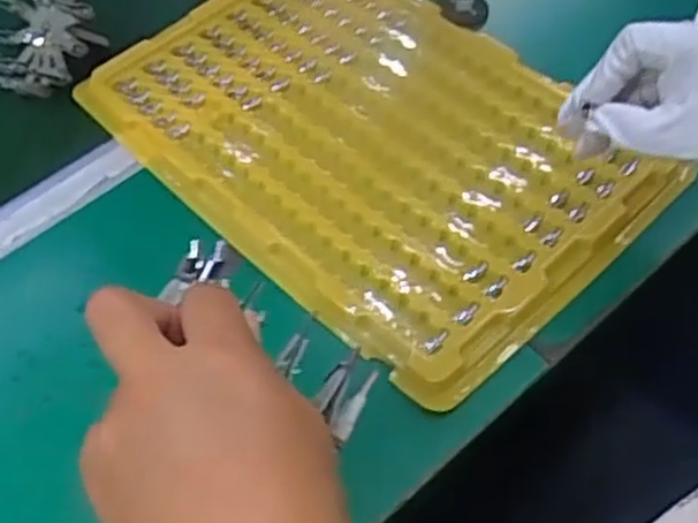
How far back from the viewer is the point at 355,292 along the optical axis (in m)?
0.535

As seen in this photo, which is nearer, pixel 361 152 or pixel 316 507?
pixel 316 507

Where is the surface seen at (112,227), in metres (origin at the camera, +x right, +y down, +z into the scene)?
(-0.165, -0.024, 0.591)

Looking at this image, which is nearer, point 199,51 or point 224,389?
point 224,389

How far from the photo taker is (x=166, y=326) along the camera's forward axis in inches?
12.31

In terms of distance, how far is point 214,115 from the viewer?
0.630 metres

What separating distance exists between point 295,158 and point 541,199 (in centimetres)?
17.2

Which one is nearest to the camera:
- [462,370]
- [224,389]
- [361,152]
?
[224,389]

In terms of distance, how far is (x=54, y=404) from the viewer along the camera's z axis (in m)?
0.515

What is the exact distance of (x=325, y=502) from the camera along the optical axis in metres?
0.267

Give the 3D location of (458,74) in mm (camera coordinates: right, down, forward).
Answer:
(84, -143, 658)

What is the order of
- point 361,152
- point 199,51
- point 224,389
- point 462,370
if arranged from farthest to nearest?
point 199,51 > point 361,152 > point 462,370 > point 224,389

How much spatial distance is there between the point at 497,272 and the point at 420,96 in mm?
167

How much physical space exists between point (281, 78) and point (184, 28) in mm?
97

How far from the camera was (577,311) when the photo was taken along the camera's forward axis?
52.6 centimetres

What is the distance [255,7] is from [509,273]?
32.2cm

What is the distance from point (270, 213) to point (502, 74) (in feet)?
0.723

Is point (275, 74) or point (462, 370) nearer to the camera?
point (462, 370)

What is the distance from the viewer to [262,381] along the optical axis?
0.276 metres

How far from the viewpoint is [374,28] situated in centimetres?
68.9

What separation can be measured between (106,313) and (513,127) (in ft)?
1.311

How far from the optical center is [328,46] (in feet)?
2.216

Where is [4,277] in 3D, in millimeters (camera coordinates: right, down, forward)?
(-226, 10, 554)
